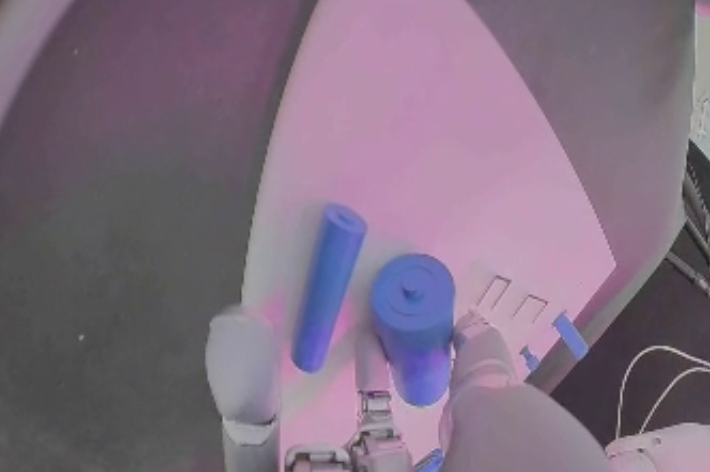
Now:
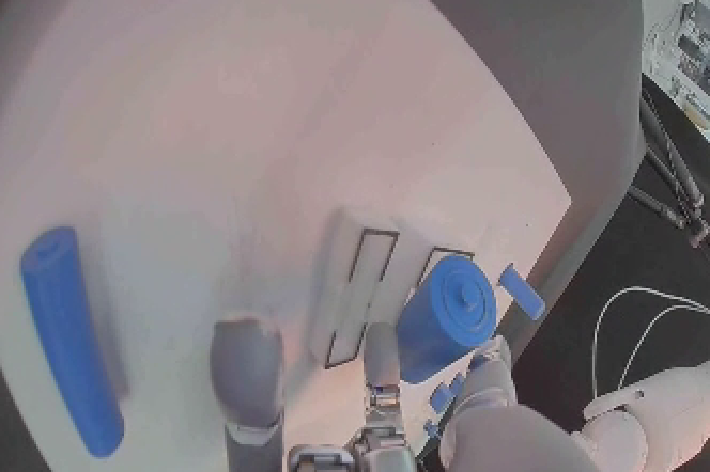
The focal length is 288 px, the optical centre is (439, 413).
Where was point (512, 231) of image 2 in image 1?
[569, 285]
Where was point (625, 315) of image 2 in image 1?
[651, 370]
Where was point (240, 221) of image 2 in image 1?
[433, 245]
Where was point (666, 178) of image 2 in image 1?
[701, 248]
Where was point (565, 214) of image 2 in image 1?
[609, 275]
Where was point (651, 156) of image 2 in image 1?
[689, 226]
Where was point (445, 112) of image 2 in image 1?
[549, 202]
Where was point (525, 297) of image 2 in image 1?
[571, 338]
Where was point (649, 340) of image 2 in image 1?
[670, 396]
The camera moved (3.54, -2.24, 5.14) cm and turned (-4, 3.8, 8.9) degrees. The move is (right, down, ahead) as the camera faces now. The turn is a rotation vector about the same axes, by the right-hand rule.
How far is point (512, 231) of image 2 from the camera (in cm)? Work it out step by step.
Match in image 1: (569, 285)
Lens distortion: too large to triangulate
Depth by eye: about 20.3 cm
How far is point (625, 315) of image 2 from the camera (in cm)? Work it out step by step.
Match in image 1: (651, 370)
Lens distortion: too large to triangulate
Depth by eye: about 62.7 cm
